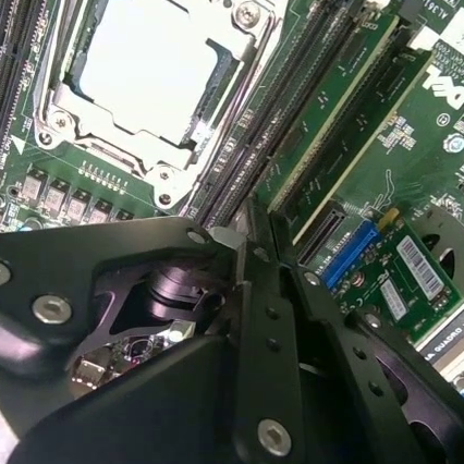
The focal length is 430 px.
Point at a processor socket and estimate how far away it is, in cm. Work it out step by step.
Location: (161, 66)
Endpoints: (72, 22), (240, 108)
Apparent size = √((240 − 72)² + (108 − 22)²) = 189 px
Real size ≈ 6.8 cm
Depth = focal length × real size / apparent size = 430 × 6.8 / 189 = 15.5 cm
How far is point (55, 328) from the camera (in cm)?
7.0
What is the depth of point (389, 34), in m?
0.14
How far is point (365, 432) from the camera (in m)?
0.07
